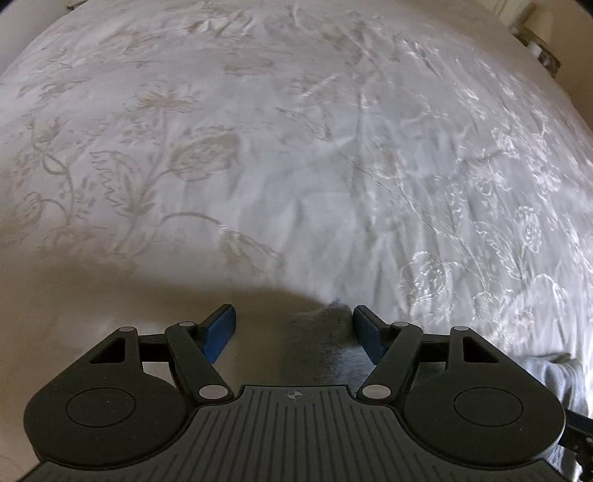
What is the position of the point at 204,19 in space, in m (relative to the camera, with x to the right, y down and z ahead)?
(-0.136, -0.344, 0.289)

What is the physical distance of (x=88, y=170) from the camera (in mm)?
170

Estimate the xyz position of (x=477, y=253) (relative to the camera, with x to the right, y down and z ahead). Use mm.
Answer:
(149, 4, 190)

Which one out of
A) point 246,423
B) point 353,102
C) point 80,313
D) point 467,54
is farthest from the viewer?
point 467,54

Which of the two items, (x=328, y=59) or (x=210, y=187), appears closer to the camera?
(x=210, y=187)

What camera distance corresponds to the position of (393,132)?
228 millimetres

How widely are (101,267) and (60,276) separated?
0.038 m

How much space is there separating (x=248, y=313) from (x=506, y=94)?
1.909ft

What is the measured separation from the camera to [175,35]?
0.262 metres

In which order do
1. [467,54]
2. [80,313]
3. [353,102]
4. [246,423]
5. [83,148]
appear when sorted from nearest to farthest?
[246,423] → [80,313] → [83,148] → [353,102] → [467,54]

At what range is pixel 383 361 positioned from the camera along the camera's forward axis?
75 millimetres

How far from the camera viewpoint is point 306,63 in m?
0.256

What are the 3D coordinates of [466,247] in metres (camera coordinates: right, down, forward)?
(0.138, -0.001, 0.191)

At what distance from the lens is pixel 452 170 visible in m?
0.221

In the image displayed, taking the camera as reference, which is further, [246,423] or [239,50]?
[239,50]

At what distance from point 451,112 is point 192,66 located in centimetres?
30.3

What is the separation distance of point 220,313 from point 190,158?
123mm

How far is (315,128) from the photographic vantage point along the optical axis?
0.704ft

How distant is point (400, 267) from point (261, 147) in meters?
0.134

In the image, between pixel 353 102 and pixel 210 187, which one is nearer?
pixel 210 187

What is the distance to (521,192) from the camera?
0.231 metres

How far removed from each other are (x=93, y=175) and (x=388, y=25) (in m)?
0.529

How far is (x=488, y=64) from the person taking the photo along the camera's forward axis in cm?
40.9
